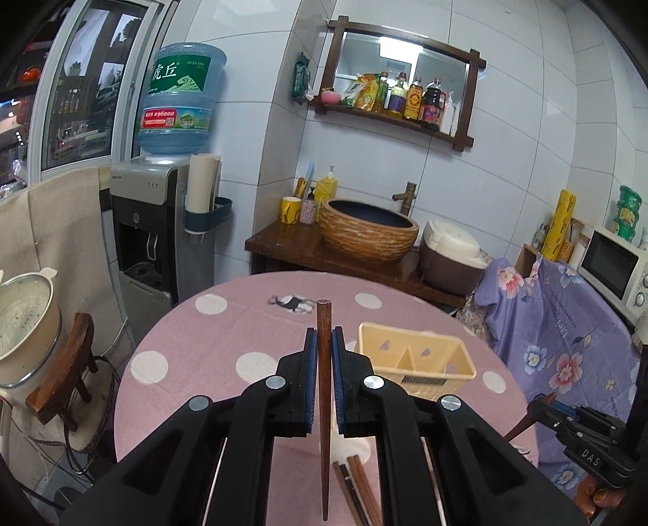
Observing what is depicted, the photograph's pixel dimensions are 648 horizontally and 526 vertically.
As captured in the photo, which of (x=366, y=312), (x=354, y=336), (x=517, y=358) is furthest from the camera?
(x=517, y=358)

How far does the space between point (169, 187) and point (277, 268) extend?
0.459 m

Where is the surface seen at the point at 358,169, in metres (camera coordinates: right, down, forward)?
(0.157, -0.475, 1.087)

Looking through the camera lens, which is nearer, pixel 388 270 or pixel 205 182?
pixel 205 182

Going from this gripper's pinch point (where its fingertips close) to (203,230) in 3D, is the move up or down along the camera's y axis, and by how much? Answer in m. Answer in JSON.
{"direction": "up", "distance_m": 0.158}

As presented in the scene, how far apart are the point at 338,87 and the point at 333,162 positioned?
390 millimetres

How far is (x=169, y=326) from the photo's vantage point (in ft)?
1.302

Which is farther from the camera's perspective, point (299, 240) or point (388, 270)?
point (299, 240)

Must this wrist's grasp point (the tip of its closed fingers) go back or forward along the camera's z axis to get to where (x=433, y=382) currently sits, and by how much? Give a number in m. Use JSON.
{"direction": "forward", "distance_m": 0.099}

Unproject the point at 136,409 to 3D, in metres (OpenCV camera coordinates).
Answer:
(-0.266, 0.196, 0.233)

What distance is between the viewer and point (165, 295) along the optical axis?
706 mm

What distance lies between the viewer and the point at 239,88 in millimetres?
656

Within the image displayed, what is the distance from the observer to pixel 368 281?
0.722 metres

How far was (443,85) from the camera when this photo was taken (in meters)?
0.819

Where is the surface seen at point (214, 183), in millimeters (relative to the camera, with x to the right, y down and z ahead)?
(-316, -252, 634)

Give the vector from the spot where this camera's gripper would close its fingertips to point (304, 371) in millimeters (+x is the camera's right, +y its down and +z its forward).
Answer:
(-7, 1, -49)

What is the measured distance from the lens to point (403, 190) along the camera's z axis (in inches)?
42.80

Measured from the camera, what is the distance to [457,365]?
26.7cm

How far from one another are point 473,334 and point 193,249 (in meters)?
0.918

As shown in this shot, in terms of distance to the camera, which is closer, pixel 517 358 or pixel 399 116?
pixel 517 358

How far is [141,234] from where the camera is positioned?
0.696 m

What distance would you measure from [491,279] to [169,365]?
3.085 ft

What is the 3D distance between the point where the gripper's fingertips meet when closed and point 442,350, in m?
0.235

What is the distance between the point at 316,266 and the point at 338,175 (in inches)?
21.41

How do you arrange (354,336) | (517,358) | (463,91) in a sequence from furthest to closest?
(463,91), (517,358), (354,336)

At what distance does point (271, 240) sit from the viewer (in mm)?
856

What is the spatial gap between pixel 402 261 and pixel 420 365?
0.657 metres
